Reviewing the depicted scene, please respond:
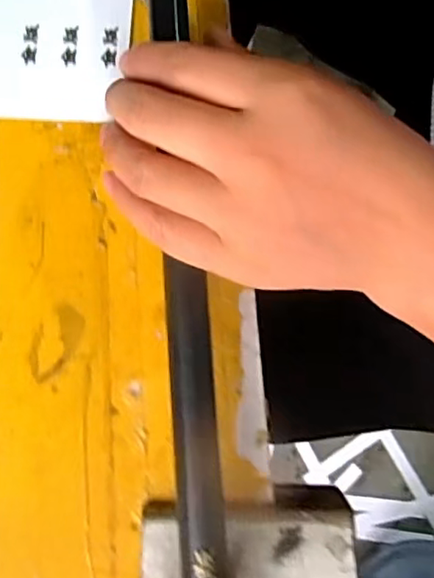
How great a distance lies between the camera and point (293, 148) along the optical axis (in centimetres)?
18.5

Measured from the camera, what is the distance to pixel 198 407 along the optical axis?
0.816 feet

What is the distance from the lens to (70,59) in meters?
0.252

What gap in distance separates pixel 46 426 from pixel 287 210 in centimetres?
13.7

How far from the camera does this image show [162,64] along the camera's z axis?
198 mm

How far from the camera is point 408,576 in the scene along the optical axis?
95.2cm

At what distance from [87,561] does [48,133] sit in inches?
6.88

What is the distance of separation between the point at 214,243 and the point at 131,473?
10.7 centimetres

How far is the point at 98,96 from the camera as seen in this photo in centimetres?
25.1

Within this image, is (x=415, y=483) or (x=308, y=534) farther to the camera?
(x=415, y=483)

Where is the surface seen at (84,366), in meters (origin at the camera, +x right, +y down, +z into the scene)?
(-0.056, 0.031, 0.253)

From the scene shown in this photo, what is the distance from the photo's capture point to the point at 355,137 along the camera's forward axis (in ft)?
0.626

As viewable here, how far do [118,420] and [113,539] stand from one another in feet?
0.142

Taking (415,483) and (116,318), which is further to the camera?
(415,483)

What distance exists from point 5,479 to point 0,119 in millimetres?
151

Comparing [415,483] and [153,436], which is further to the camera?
[415,483]

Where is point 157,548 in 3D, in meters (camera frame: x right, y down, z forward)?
(-0.024, 0.096, 0.249)

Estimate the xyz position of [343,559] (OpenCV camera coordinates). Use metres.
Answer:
(0.046, 0.098, 0.253)

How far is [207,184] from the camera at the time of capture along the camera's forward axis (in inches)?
7.74

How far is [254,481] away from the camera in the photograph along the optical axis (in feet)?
0.842
